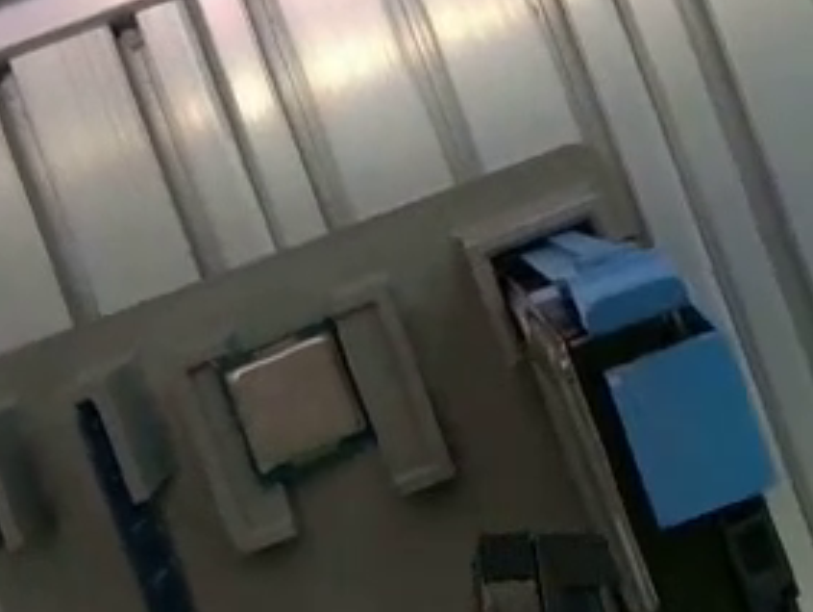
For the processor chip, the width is 0.032 m.
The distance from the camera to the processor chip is 0.318 m.
